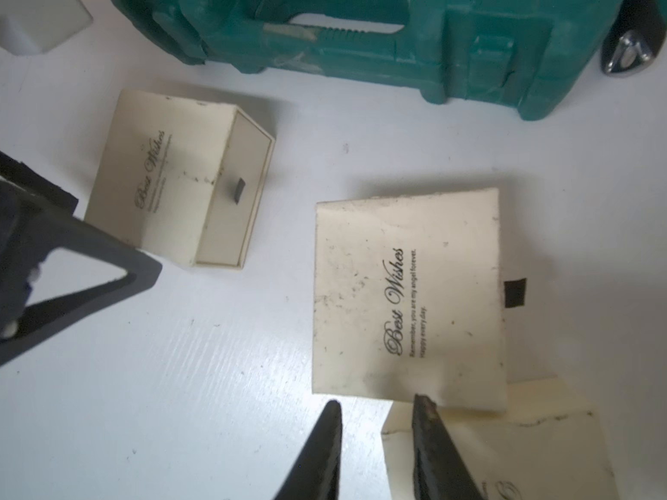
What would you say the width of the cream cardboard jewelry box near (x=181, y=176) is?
3.5 inches
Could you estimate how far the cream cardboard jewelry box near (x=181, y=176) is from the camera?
5.7 inches
